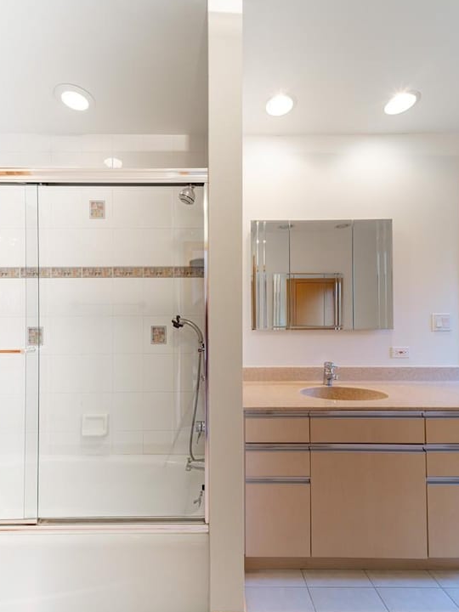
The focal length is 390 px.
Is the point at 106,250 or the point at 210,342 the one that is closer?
the point at 210,342

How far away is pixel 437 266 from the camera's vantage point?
2530 millimetres

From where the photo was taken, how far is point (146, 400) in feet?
7.09

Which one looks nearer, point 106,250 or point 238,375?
point 238,375

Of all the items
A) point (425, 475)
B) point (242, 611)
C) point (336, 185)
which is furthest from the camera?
point (336, 185)

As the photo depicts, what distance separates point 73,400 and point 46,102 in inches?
65.5

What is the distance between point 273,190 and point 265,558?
6.84ft

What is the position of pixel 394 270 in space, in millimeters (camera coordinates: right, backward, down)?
(1057, -2534, -225)

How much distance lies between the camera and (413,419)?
1.88m

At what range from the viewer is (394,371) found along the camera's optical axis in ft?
8.16

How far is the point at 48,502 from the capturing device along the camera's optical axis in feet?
5.68

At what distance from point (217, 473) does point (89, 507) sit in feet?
2.47

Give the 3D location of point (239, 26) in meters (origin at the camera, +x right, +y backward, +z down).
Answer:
(0.04, -1.53, -1.08)

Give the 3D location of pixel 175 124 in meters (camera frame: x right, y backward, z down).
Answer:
(-0.34, -2.45, -1.13)

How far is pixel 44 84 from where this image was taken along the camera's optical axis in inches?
79.9

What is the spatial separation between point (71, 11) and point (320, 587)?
272 cm

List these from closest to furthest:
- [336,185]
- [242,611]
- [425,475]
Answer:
[242,611]
[425,475]
[336,185]

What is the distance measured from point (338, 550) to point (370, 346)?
3.91 feet

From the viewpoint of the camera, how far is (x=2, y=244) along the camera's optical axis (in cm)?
204

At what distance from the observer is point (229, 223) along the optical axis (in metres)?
1.51

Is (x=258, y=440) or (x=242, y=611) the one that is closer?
(x=242, y=611)

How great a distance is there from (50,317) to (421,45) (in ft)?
7.17

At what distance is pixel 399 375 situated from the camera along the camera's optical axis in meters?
2.49
